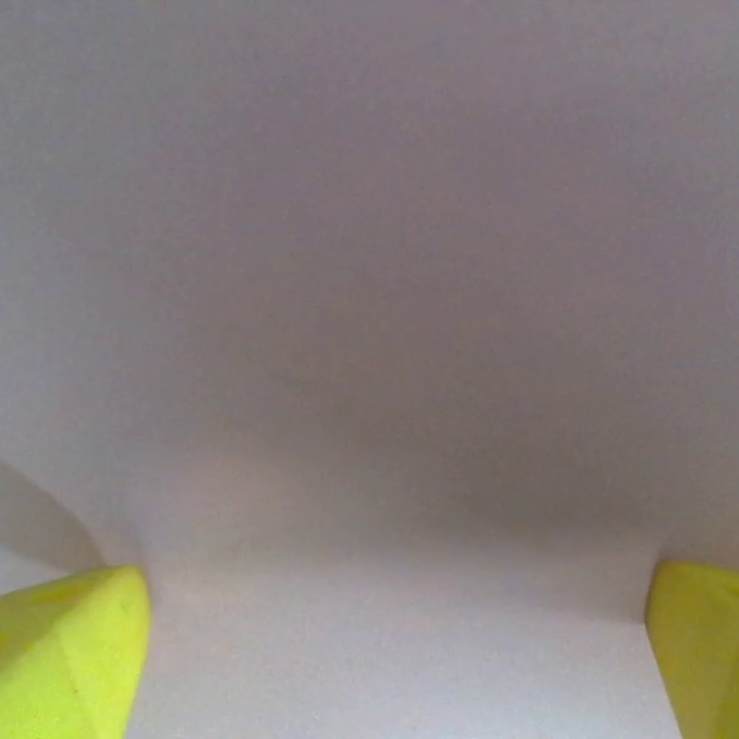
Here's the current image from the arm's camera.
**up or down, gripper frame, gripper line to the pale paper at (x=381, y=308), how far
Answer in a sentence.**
Relative to where the jaws point in the wrist view, the pale paper at (x=381, y=308) is 45 millimetres up.

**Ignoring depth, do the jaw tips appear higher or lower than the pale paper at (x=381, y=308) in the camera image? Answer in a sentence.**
The jaw tips are lower in the camera image.

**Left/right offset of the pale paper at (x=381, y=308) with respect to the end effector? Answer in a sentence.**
Taken left-right from the claw, the pale paper at (x=381, y=308) is located 2 millimetres to the left.

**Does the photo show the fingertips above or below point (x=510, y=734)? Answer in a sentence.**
The fingertips appear above point (x=510, y=734) in the photo.

